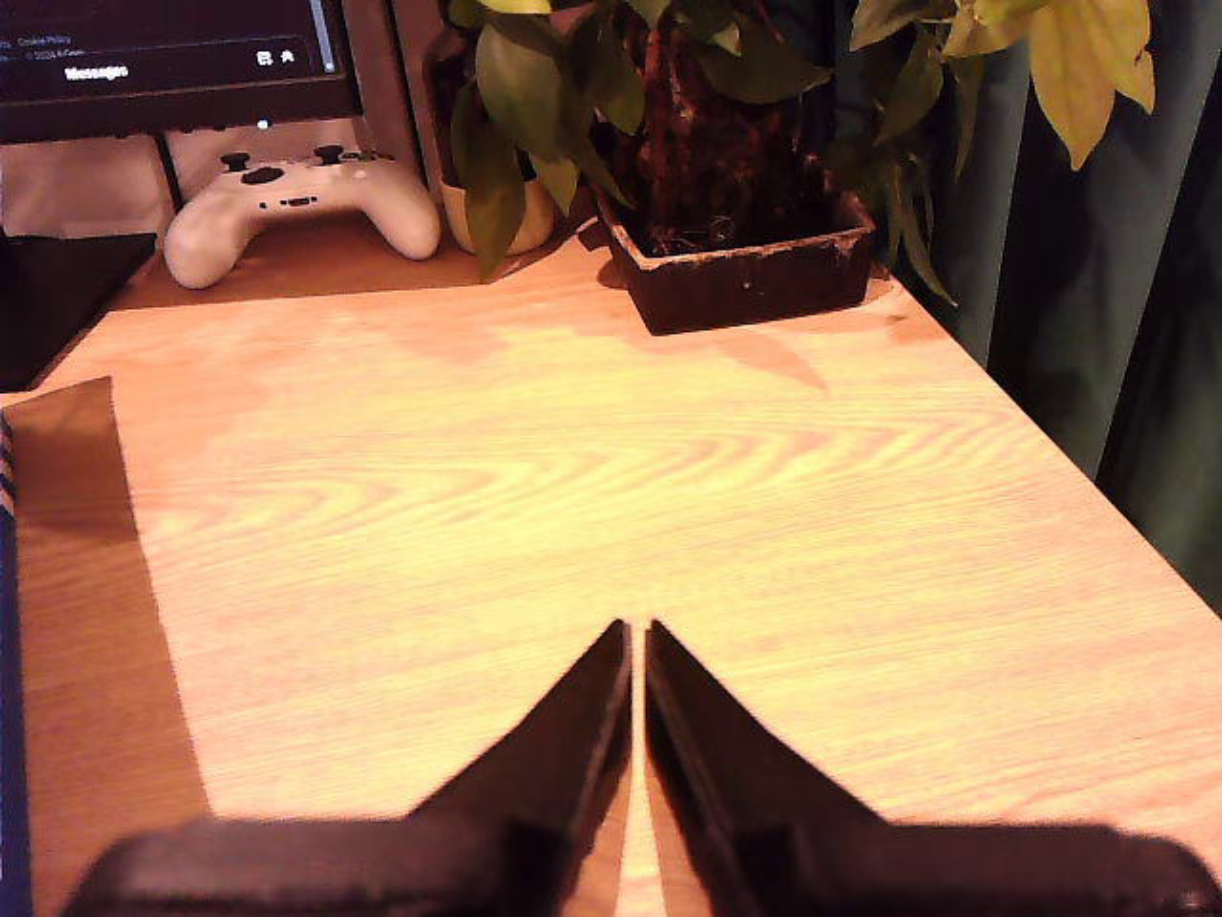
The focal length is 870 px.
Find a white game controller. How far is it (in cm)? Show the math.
Position in the image: (249, 199)
Opposite edges: (170, 226), (426, 193)
Size in pixels = sqrt((426 - 170)**2 + (226 - 193)**2) = 258 px
Actual size ~ 14.9 cm
Distance from the camera = focal length * actual size / size in pixels = 870 * 14.9 / 258 = 50.2 cm
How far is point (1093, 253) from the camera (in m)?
0.645
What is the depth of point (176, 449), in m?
0.390
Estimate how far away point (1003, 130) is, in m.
0.558
